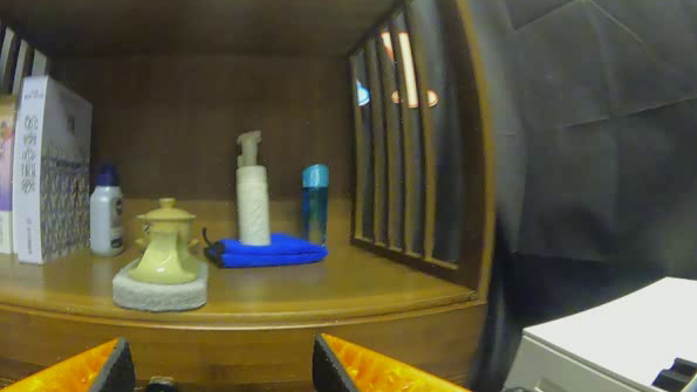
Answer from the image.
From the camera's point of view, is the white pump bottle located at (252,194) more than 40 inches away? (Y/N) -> N
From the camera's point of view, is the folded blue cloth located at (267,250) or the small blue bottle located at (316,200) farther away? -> The more distant is the small blue bottle.
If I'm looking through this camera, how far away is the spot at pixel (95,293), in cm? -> Approximately 26.5 centimeters.
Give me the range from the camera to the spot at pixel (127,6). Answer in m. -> 0.370 meters.
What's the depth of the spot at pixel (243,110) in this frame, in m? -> Its depth is about 0.603 meters.
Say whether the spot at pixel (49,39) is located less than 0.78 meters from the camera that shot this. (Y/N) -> Y
